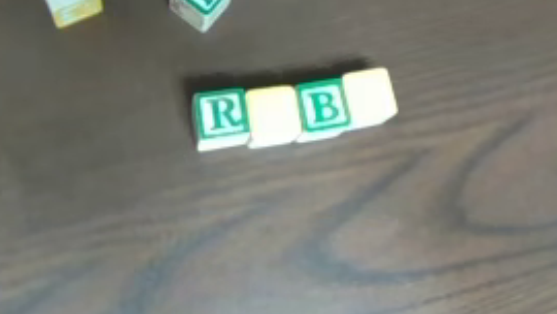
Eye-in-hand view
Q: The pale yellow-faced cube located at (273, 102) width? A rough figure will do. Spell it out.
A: three centimetres
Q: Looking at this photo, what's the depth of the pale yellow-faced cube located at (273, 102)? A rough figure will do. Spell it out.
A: forty centimetres
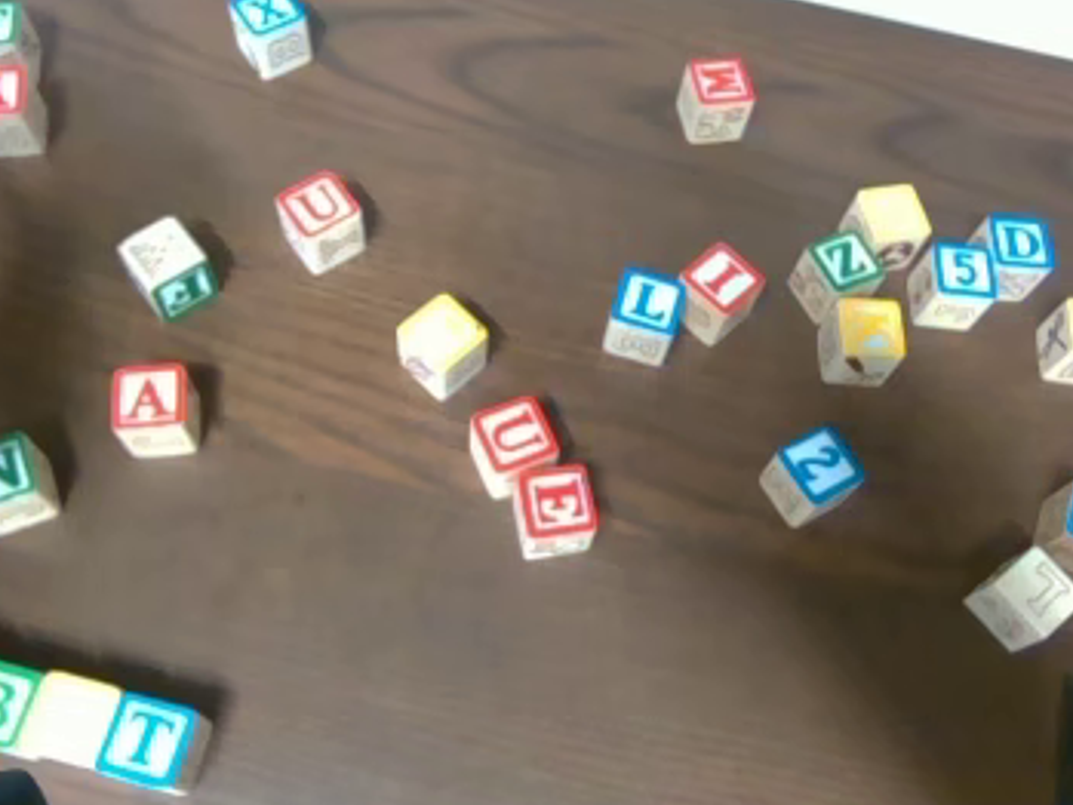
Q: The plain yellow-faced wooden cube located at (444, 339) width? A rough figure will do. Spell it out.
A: four centimetres
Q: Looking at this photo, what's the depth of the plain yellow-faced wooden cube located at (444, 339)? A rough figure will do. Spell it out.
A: forty-five centimetres
